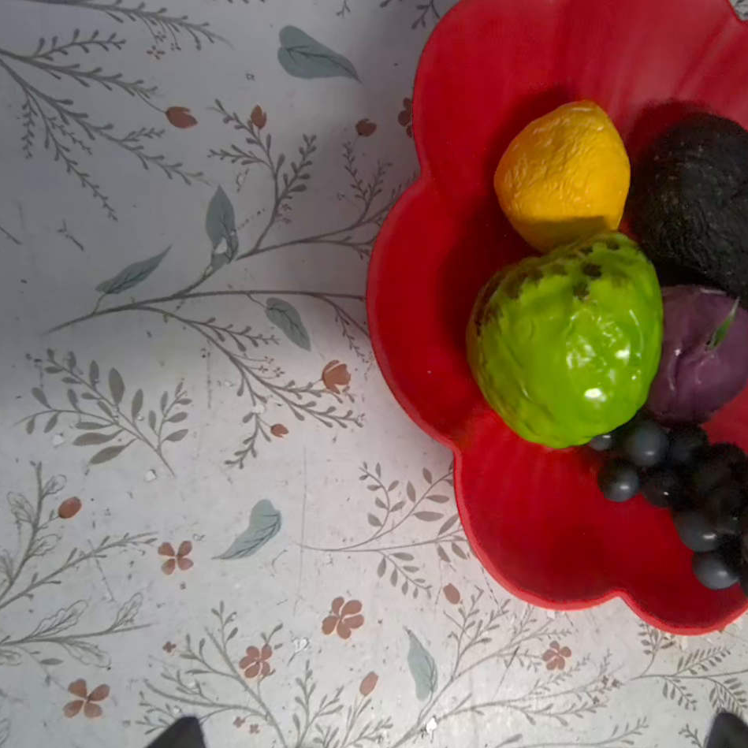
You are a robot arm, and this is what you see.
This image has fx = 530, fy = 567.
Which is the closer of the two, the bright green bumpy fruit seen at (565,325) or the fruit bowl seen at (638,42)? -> the bright green bumpy fruit
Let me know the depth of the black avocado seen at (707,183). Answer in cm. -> 21.8 centimeters
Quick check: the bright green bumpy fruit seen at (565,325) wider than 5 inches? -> no
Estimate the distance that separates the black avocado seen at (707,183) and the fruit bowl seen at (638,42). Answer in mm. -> 65 millimeters
